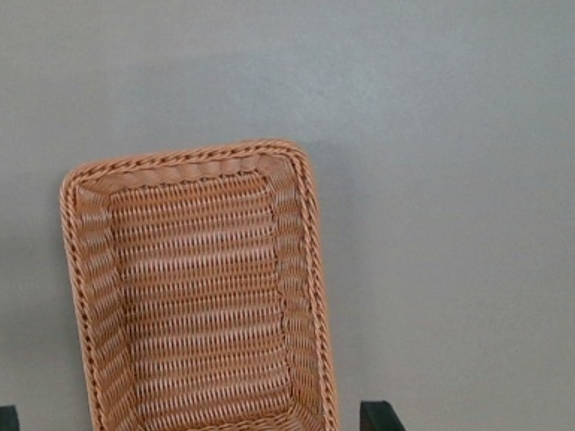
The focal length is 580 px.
Camera distance of the point at (182, 214)?
0.60 m

How far is the point at (469, 6) from me, looking through this camera?
0.62 m

What's the distance between the point at (405, 203) and the point at (242, 187)?
0.18 m

How far does the point at (242, 187) lie from the point of view of this shot?
0.61 m

What's the range from the camera to the point at (344, 200)?
0.63 m

Give the depth of the point at (405, 203) relative to the camera.
0.64 m

The point at (403, 182) is less than 0.3 m from camera, true? Yes or no?
No

